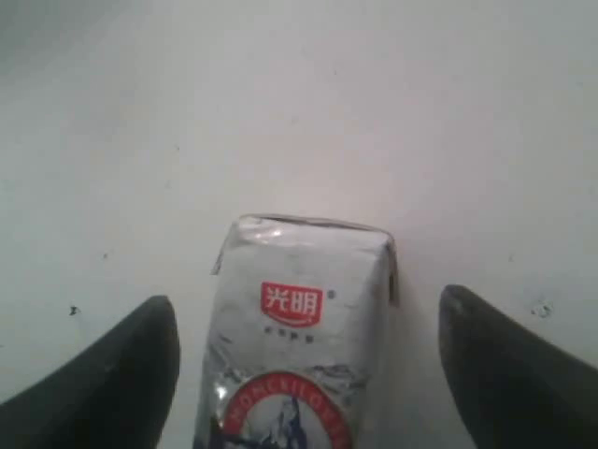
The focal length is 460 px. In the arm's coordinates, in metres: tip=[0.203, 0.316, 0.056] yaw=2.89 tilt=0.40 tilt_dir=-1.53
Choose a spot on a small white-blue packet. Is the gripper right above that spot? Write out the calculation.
Small white-blue packet: at (304, 327)
Going straight down, the gripper lands at: (303, 334)
Offset right in the image ≈ 0.000 m
Offset up in the image ≈ 0.003 m
Image right, in the arm's axes = (cos(yaw), sin(yaw)) = (cos(2.89), sin(2.89)) = (-0.969, 0.249)
Image up, in the arm's axes = (-sin(yaw), cos(yaw)) = (-0.249, -0.969)
Move = offset right × image right + offset up × image up = 0.000 × (-0.969, 0.249) + 0.003 × (-0.249, -0.969) = (-0.001, -0.003) m
Target = tip + move = (0.203, 0.316) + (-0.001, -0.003) = (0.202, 0.313) m
Length of the move = √((-0.001)² + (-0.003)²) = 0.003 m
Lined up (within 0.02 m)? 0.003 < 0.02, so yes
